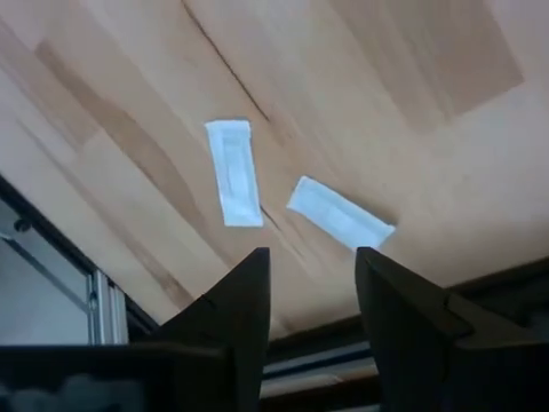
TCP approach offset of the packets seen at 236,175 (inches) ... 3
